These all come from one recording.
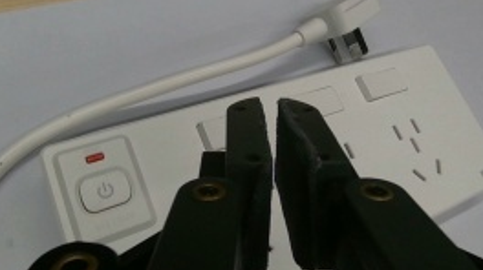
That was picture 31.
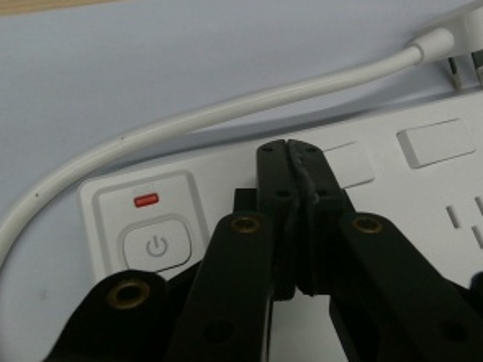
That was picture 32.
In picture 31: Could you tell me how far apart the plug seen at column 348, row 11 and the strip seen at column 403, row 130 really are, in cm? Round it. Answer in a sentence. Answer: As the crow flies, the plug seen at column 348, row 11 to the strip seen at column 403, row 130 is 7 centimeters.
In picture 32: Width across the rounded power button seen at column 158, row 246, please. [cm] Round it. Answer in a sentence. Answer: A grasp on the rounded power button seen at column 158, row 246 requires a jaw opening of about 2 centimeters.
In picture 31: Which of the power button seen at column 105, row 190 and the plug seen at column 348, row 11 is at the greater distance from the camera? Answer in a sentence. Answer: As for the power button seen at column 105, row 190 and the plug seen at column 348, row 11, the farther away is the plug.
